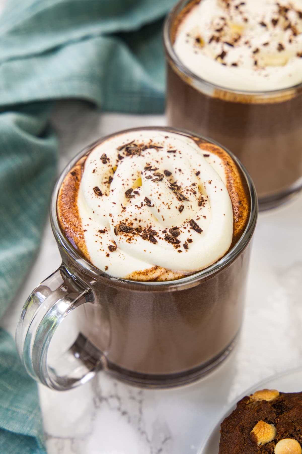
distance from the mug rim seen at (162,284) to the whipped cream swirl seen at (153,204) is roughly 1.4 inches
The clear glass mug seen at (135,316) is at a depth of 12.9 inches.
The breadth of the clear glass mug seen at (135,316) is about 4.2 inches.
